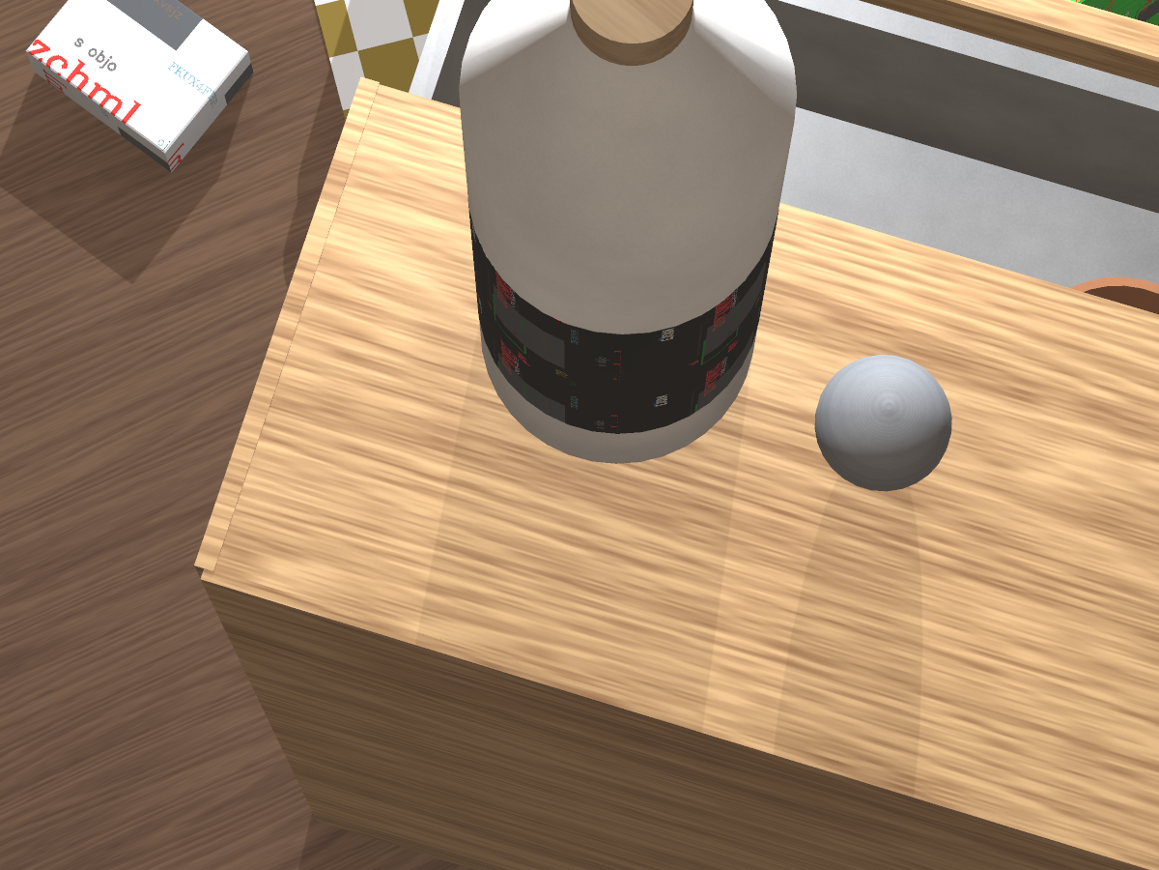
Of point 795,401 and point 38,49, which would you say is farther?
point 38,49

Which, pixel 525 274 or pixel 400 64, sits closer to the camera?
pixel 525 274

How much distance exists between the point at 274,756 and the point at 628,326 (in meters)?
0.727

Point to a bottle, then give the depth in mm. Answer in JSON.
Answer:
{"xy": [623, 211], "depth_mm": 949}

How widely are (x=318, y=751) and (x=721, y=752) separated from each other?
0.328 metres

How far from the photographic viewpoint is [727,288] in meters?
1.029

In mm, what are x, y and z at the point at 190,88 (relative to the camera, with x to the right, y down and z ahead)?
(-183, -163, 1761)

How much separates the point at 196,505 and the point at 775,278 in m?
0.601

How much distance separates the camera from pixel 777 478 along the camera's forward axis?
1.185 metres

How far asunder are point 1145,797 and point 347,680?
28.5cm

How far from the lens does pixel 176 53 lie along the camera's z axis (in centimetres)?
176.5

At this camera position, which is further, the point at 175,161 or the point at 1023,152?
the point at 175,161

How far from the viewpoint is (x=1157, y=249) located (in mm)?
1342

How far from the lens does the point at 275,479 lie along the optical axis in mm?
1185

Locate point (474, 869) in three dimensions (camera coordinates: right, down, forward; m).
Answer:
(-0.048, 0.198, 1.703)

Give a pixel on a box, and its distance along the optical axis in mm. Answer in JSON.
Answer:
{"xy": [142, 70], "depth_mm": 1763}

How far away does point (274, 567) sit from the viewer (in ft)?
3.866

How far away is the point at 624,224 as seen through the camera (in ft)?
3.126

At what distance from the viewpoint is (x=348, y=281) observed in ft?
3.940
